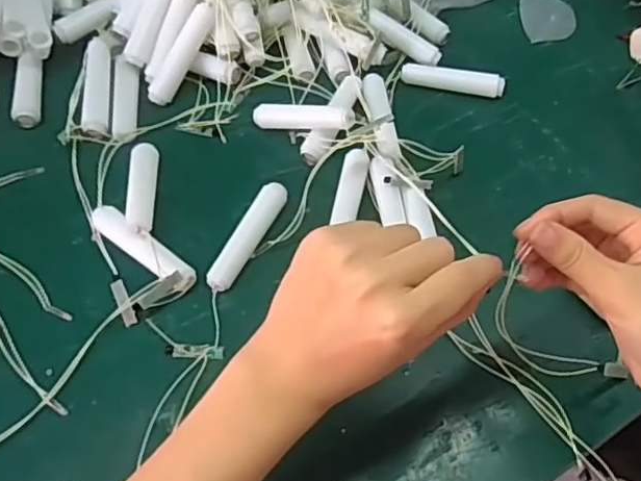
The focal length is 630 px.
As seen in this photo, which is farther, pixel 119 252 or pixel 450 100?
pixel 450 100

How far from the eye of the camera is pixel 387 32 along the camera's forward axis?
56.2 cm

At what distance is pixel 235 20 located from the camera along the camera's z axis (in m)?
0.53

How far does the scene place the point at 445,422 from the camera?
1.261 feet

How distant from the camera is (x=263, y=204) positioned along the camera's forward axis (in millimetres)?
464

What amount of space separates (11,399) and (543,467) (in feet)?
1.06

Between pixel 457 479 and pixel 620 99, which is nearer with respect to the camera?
pixel 457 479

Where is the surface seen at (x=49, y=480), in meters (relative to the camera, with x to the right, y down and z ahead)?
(-0.151, 0.136, 0.381)

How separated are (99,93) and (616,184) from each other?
1.408ft

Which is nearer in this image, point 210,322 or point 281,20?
point 210,322

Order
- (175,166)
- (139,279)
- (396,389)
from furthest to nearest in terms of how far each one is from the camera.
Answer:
(175,166)
(139,279)
(396,389)

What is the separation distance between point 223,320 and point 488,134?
26.6 centimetres

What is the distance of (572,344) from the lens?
408 millimetres

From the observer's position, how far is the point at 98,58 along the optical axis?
55.1cm

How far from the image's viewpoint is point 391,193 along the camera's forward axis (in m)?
0.47

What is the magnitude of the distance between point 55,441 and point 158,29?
331 mm

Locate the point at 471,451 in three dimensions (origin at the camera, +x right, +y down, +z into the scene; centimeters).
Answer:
(9.3, 12.8, 37.4)

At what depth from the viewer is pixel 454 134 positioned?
52.1 cm

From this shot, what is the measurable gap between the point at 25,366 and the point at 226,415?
7.61 inches

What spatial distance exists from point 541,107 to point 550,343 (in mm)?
226

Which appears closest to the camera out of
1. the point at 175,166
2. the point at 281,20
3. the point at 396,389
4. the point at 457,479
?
the point at 457,479

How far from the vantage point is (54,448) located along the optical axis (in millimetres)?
393

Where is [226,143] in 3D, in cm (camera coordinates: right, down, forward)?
(-7.4, -8.0, 52.2)
